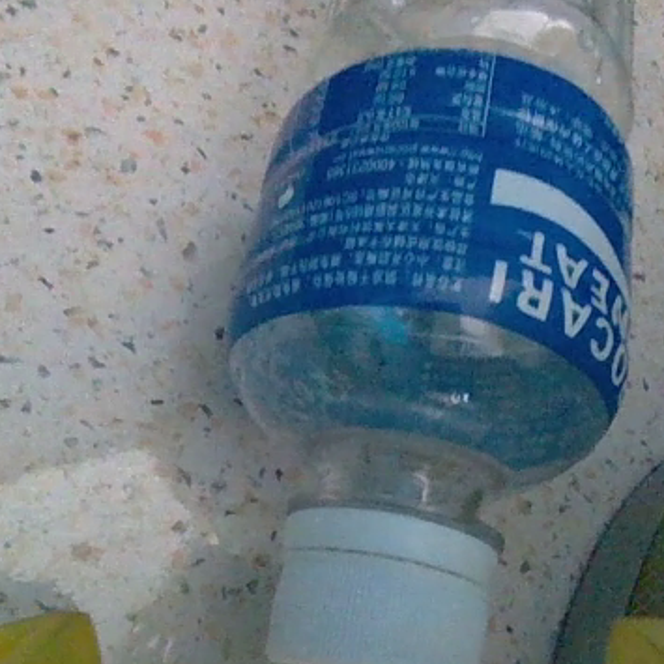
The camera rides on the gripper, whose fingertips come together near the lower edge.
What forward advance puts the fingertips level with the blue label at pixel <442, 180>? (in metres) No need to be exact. 0.03 metres
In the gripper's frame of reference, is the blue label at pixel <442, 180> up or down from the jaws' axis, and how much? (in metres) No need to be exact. up by 0.05 metres
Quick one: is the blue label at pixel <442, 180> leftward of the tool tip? no
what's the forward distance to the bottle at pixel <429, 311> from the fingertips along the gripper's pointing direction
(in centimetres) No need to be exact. 2 centimetres
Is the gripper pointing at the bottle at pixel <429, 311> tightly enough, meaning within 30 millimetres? no
